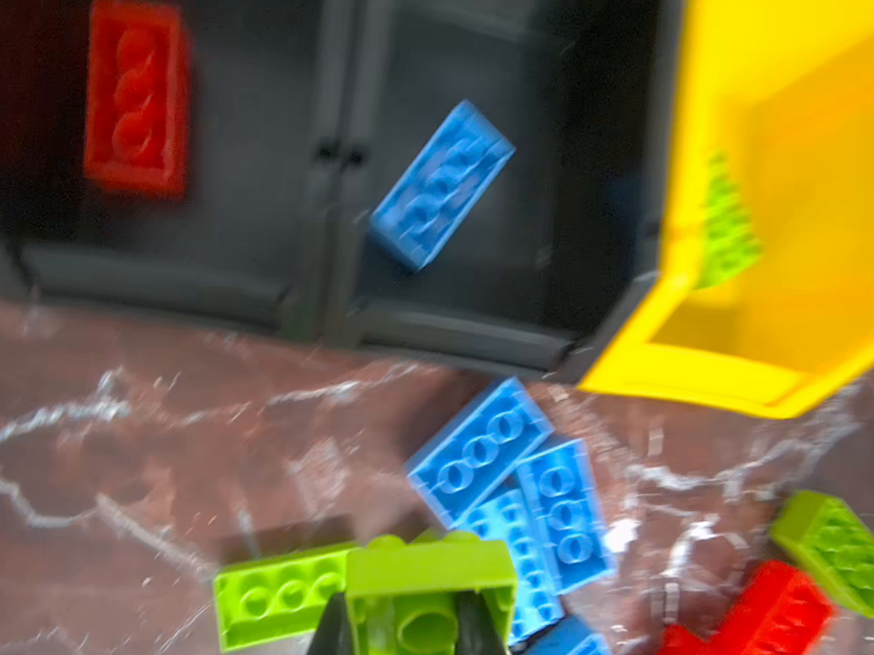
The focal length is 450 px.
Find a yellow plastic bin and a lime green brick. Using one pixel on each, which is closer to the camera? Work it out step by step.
Yellow plastic bin: pixel (817, 50), depth ≈ 21.5 cm
Lime green brick: pixel (821, 533), depth ≈ 25.0 cm
Compare the depths: 21.5 < 25.0
Answer: yellow plastic bin
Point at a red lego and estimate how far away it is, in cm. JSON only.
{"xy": [137, 96], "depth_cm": 18.3}
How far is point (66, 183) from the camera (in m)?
0.19
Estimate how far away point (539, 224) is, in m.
0.23
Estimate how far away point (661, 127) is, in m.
0.16
